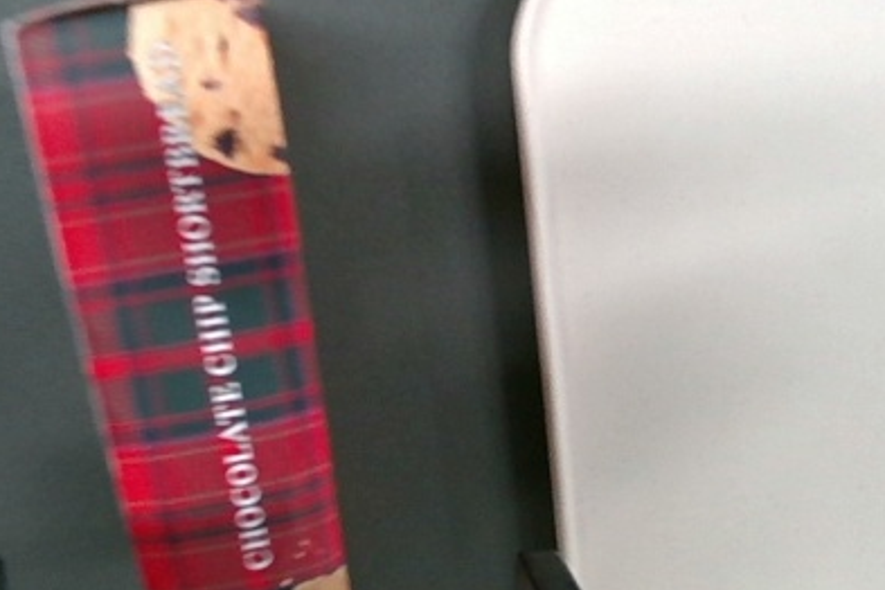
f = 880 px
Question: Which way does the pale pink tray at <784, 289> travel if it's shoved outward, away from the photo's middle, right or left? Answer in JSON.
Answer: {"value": "right"}

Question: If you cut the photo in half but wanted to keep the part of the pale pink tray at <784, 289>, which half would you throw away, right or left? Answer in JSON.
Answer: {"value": "left"}

